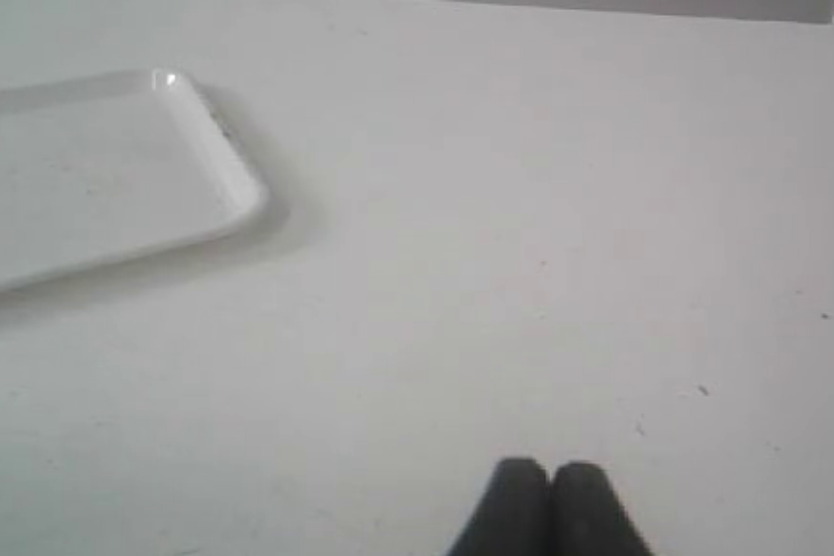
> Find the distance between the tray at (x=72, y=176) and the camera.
18.6 in
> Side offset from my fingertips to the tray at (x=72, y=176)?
left by 9.1 in
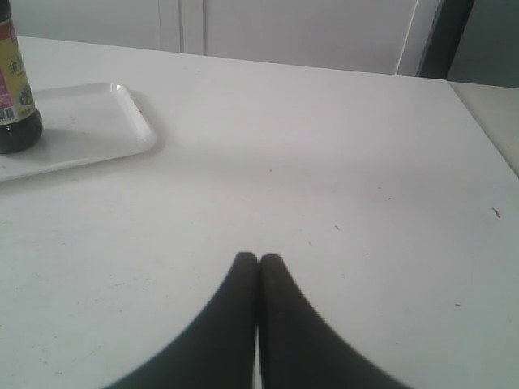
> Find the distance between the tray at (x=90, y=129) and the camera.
18.7 in
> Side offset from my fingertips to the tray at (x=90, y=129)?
left by 7.6 in
